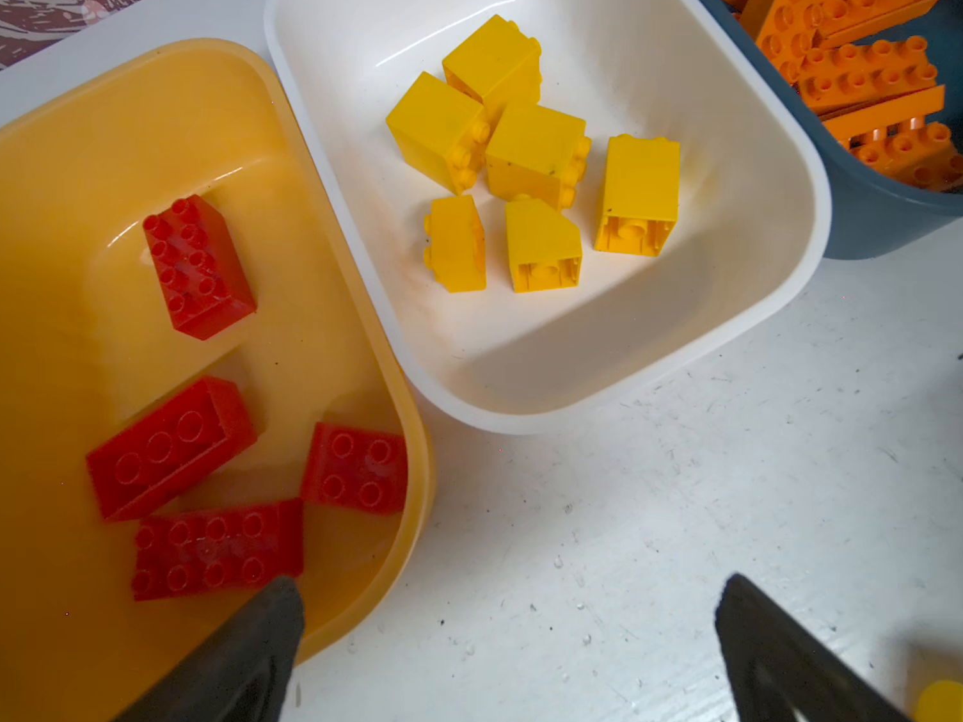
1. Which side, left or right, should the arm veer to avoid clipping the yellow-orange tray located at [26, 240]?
Right
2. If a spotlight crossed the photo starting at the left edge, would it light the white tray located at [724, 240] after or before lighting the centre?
After
